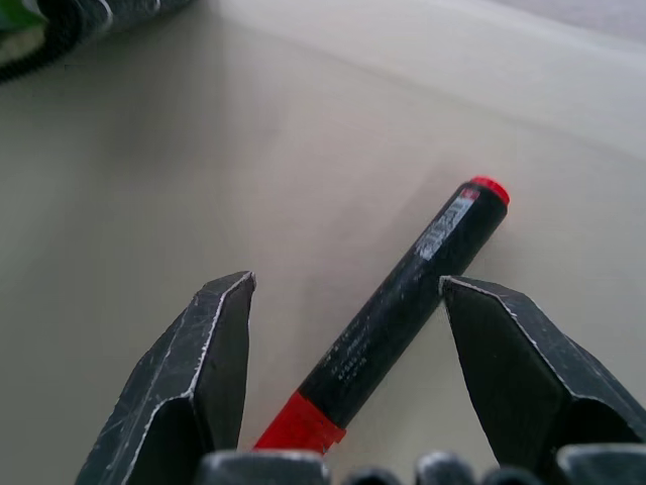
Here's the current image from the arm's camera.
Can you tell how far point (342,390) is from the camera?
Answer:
11.3cm.
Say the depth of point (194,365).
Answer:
6.2cm.
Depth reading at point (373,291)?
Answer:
13.6cm.
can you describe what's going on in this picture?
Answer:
a black marker with a red cap and a red end is lying at an angle on a pale, smooth surface. two dark, scuffed gripper fingers reach in from the bottom, one on either side of it. part of a dark item with a bit of green pokes in at the top left corner.
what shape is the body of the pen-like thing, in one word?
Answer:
cylindrical
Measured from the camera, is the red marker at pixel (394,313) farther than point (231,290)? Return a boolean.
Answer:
True
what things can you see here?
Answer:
a black and red marker, two dark gripper fingers, and part of a black and green item in the corner.
